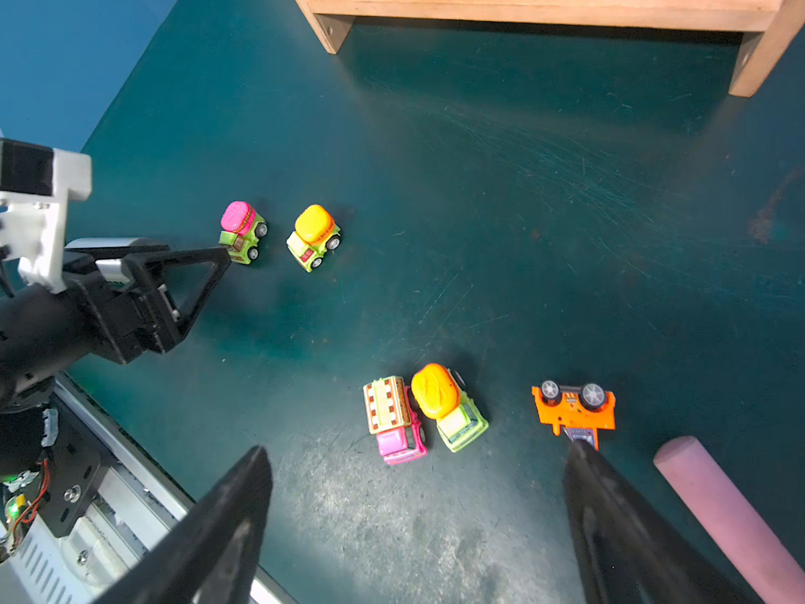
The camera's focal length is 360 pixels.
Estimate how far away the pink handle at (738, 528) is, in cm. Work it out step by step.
True span ≈ 2.4 cm
Edges: (718, 545), (758, 513)
Apparent span = √((758 − 718)² + (545 − 513)²) = 51 px
Distance from the camera = focal length × true span ÷ apparent span = 360 × 2.4 ÷ 51 = 16.9 cm
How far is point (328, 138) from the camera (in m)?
0.381
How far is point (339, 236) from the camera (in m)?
0.327
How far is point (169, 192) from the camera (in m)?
0.439
